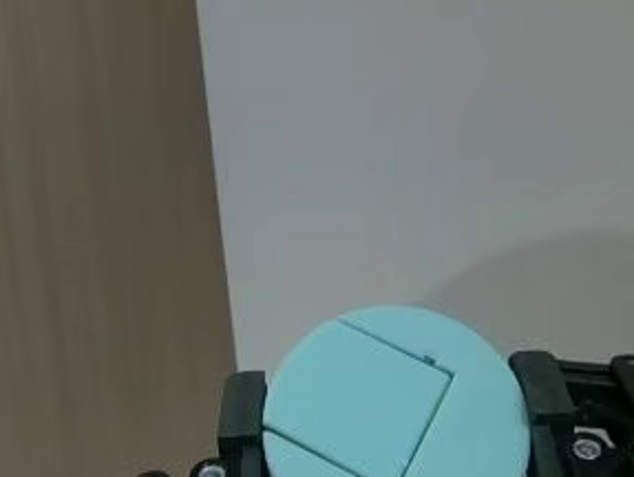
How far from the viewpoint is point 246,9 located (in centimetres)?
85.3

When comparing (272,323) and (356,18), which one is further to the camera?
(272,323)

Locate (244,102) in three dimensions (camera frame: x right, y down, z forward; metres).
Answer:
(-0.074, -0.140, 0.887)

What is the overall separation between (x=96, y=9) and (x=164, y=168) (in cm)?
18.1

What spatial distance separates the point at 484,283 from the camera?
0.79 m

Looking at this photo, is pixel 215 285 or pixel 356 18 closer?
pixel 356 18

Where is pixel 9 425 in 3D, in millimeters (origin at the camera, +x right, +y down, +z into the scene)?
(-237, 142, 711)

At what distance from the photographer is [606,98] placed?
678 millimetres

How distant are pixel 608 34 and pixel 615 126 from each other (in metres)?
0.07

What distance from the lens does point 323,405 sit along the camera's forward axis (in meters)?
0.17

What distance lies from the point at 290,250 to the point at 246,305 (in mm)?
91

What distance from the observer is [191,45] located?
36.17 inches

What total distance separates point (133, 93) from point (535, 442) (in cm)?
72.7

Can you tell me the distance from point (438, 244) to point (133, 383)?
316mm

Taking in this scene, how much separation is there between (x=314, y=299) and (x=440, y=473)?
0.75 metres

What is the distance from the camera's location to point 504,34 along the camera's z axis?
710 millimetres

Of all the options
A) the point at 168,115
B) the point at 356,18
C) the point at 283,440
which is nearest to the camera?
the point at 283,440

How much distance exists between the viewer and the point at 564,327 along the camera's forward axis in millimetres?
758

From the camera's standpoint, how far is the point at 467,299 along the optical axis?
0.81m

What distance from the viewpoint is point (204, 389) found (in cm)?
96.8

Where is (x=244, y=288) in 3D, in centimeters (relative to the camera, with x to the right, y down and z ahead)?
(-7.7, 5.1, 95.8)

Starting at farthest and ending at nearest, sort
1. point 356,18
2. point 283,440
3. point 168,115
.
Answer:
point 168,115, point 356,18, point 283,440
